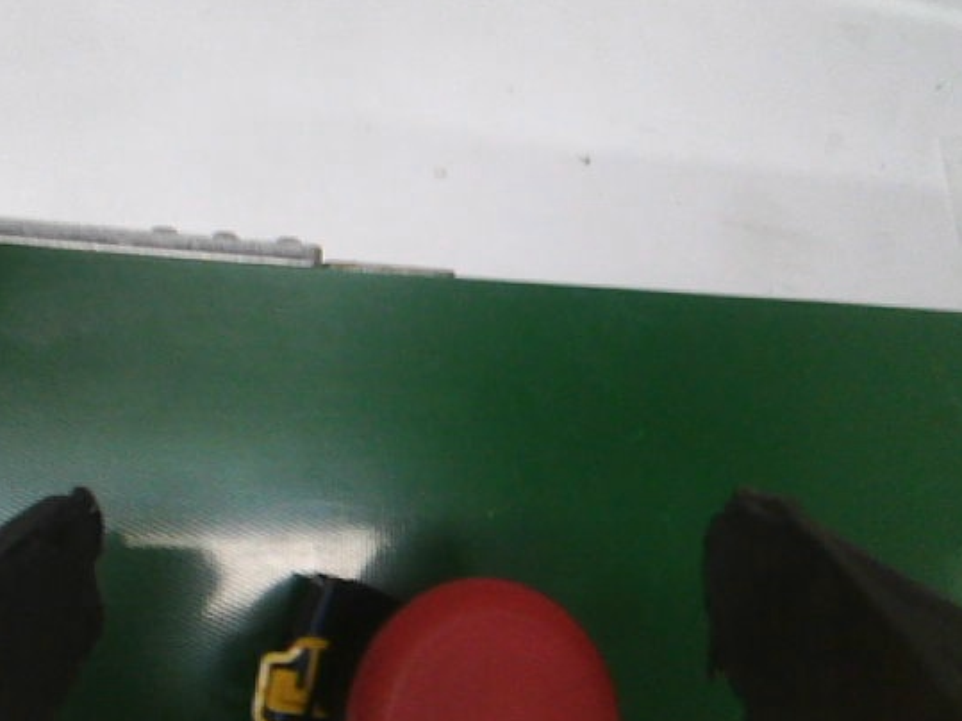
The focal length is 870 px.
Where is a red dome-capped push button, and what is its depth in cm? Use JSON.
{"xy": [484, 700], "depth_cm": 11.9}
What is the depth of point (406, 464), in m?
0.195
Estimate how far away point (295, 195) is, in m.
0.278
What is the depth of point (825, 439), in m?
0.224
